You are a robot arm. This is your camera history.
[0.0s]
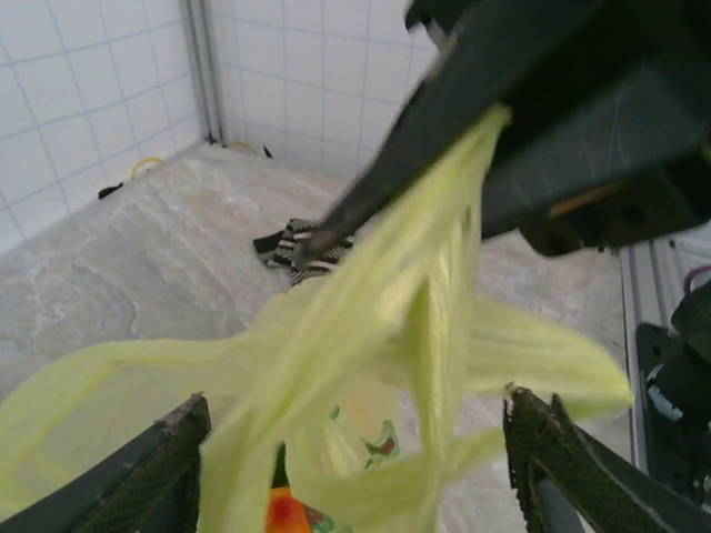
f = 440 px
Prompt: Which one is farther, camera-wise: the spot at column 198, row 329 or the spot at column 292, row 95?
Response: spot at column 292, row 95

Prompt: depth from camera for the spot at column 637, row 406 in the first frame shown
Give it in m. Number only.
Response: 0.419

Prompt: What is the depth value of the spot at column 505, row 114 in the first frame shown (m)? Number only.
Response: 0.090

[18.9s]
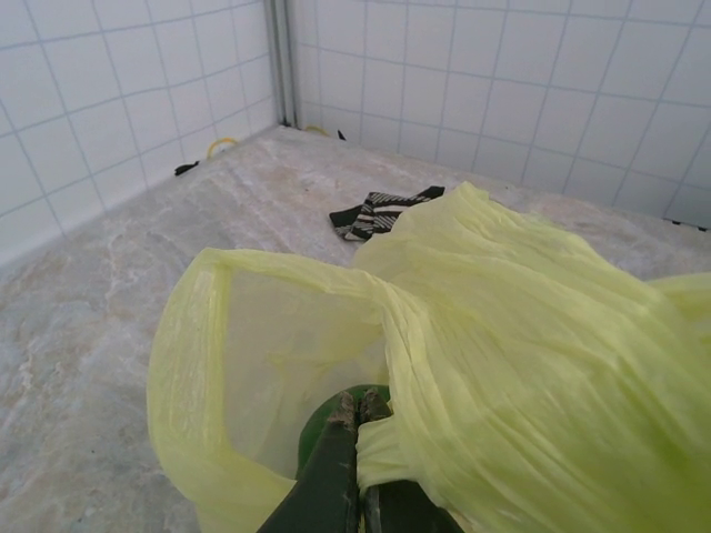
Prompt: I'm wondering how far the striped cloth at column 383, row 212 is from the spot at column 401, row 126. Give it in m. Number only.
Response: 0.297

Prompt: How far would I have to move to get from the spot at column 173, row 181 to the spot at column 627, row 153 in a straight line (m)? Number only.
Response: 0.633

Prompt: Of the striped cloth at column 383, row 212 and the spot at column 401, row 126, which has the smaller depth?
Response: striped cloth at column 383, row 212

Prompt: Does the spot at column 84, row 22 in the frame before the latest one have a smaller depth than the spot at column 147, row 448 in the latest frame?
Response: Nope.

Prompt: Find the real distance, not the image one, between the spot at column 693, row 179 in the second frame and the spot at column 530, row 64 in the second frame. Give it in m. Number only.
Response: 0.264

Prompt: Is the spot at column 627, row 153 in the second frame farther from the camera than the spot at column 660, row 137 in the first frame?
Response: Yep.

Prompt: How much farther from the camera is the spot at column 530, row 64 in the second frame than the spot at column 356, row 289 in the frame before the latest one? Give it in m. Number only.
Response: 0.502

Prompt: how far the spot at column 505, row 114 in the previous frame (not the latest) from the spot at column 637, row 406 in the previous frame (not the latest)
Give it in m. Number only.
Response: 0.443

